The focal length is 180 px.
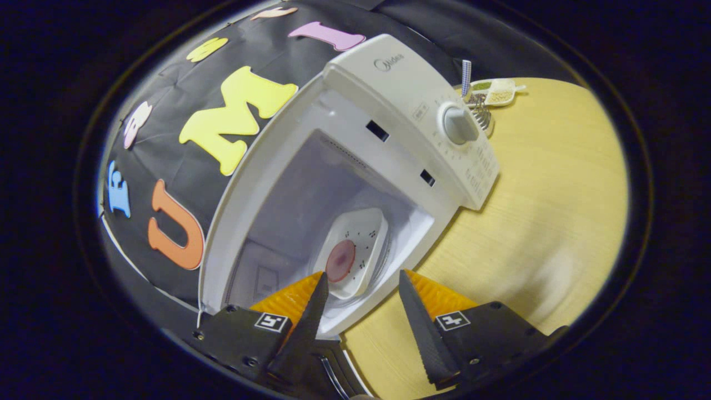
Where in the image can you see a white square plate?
(360, 252)

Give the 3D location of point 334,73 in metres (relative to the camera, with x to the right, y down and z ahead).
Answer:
(-0.016, -0.111, 0.097)

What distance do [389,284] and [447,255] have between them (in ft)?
0.302

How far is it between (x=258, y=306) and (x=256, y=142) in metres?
0.131

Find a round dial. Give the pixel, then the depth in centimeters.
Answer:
(459, 125), 13.0 centimeters

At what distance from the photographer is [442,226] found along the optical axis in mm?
219

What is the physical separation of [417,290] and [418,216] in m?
0.138

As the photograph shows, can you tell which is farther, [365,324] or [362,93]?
[365,324]

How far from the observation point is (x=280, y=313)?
0.248 feet

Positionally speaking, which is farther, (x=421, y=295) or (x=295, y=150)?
(x=295, y=150)

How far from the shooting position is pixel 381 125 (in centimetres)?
14.3

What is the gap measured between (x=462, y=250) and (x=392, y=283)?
0.109 metres

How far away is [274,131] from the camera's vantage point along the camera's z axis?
0.390ft

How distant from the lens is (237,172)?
119mm

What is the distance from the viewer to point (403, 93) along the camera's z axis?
0.363 ft

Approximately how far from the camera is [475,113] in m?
0.259

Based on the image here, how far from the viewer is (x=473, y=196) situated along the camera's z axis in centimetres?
18.0

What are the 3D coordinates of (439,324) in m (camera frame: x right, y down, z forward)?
(0.040, 0.065, 0.061)

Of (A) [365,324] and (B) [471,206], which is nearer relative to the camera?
(B) [471,206]
